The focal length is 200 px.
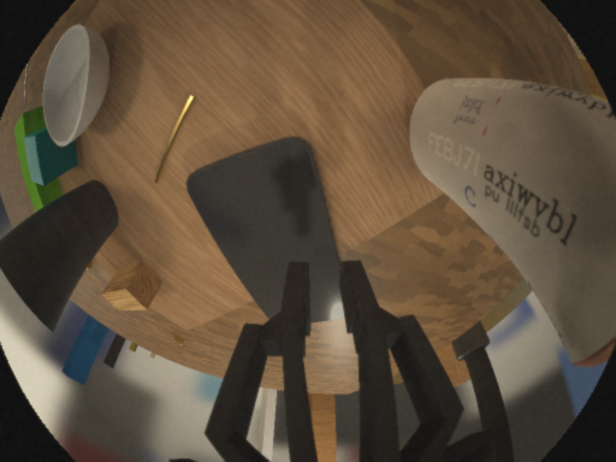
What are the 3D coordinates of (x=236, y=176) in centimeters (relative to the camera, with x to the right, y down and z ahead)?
(-3.8, -2.9, 10.0)

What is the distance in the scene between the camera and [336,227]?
0.128 m

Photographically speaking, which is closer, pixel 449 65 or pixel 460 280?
pixel 449 65

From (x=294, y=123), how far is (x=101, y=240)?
0.172m

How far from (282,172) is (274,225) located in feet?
0.108

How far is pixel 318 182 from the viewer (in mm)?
103

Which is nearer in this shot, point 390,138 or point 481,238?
point 390,138

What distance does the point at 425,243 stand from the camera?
136mm

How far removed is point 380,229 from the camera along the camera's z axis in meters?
0.128

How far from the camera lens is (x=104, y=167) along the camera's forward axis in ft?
0.320

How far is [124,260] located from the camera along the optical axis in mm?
156

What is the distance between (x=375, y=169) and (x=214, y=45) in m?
0.112

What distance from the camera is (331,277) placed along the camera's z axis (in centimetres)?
14.3

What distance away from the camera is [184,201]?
0.118 meters

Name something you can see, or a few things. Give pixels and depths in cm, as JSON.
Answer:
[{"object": "can", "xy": [507, 197], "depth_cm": 3.5}, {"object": "phone", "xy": [272, 221], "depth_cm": 11.7}, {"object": "block", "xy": [134, 289], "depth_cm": 13.2}]

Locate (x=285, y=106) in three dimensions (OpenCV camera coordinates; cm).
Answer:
(-1.1, -6.1, 8.7)

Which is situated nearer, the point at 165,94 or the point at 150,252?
the point at 165,94

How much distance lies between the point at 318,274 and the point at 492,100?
13.8 centimetres
